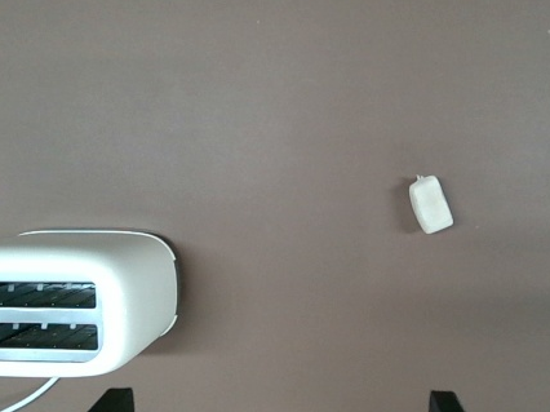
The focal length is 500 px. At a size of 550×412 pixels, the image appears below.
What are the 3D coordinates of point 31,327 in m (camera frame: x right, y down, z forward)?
(-0.254, 0.128, 0.535)

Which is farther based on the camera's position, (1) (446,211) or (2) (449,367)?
(2) (449,367)

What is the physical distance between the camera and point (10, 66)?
25.98 inches

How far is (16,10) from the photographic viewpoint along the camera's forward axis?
65.6cm

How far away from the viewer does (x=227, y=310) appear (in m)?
0.640

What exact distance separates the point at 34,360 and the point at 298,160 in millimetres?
358

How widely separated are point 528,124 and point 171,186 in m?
0.444

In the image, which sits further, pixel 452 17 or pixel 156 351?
pixel 156 351

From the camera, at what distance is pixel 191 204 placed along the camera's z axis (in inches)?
25.18

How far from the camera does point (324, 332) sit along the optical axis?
0.625 metres

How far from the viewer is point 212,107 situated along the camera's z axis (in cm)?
63.1

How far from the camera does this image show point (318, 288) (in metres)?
0.624

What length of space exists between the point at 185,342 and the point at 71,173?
260 millimetres

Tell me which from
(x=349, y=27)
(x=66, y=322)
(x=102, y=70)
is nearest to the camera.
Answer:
(x=66, y=322)

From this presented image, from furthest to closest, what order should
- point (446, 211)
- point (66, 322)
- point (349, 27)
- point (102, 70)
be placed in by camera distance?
1. point (102, 70)
2. point (349, 27)
3. point (446, 211)
4. point (66, 322)

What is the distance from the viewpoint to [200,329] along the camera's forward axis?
0.645m

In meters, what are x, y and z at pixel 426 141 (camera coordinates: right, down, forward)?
(0.184, -0.078, 0.600)

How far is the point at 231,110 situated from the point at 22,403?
47.4cm

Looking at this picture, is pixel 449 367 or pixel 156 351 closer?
pixel 449 367

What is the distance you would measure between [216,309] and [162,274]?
0.309 feet

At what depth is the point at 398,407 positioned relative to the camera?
0.617 meters

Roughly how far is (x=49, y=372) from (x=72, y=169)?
0.870ft

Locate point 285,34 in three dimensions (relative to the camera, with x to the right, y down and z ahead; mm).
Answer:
(14, -207, 616)
